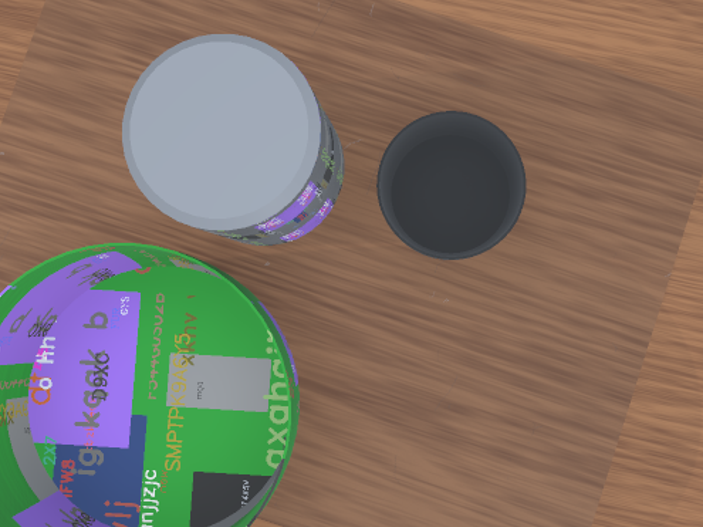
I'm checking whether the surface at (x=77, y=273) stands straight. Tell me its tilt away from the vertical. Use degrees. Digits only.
6
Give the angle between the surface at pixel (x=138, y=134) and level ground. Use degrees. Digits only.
0
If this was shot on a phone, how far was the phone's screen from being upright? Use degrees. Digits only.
85
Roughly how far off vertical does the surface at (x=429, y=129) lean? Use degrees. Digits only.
6
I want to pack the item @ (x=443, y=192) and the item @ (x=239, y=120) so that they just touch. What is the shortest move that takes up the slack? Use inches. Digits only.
0.7
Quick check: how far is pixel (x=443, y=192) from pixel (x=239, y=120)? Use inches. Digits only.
5.1
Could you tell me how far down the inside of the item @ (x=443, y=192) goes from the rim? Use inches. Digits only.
1.5
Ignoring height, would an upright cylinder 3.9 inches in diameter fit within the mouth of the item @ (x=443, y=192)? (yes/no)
no
